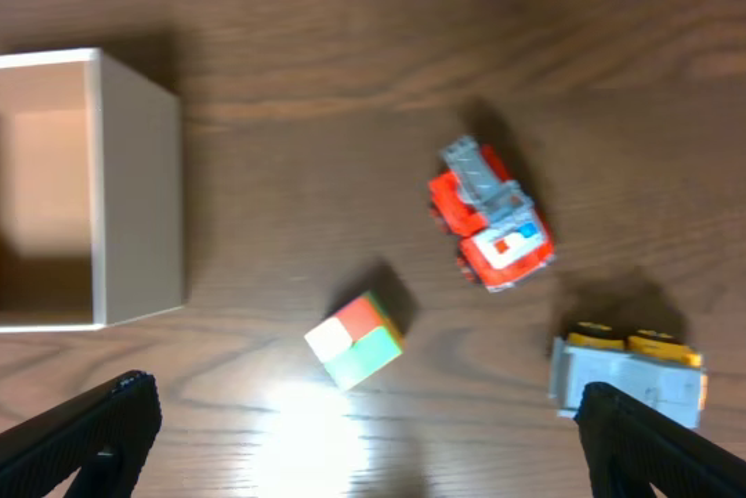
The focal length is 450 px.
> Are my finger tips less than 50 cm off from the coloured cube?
yes
